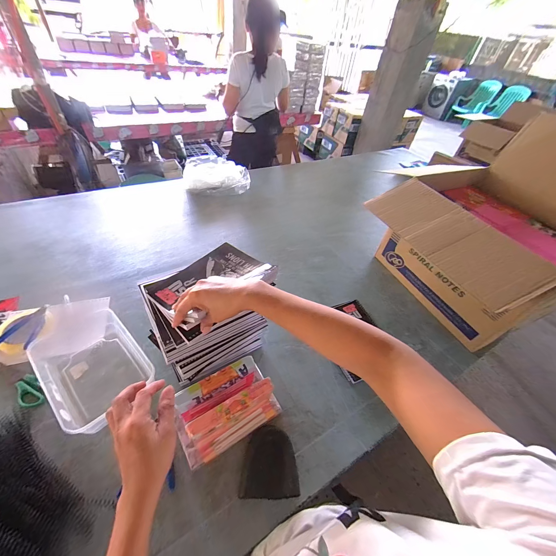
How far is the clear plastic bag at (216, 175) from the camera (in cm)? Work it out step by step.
Endpoints: (182, 175), (249, 176)
Physical size ≈ 29.5 cm
Apparent size = √((249 − 182)² + (176 − 175)²) = 67 px
Focal length ≈ 250 px
Depth = focal length × physical size / apparent size = 250 × 29.5 / 67 = 110.1 cm
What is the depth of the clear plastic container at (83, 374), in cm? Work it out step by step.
Endpoints: (48, 311), (111, 403)
Physical size ≈ 23.1 cm
Apparent size = √((111 − 48)² + (403 − 311)²) = 112 px
Depth = focal length × physical size / apparent size = 250 × 23.1 / 112 = 51.6 cm
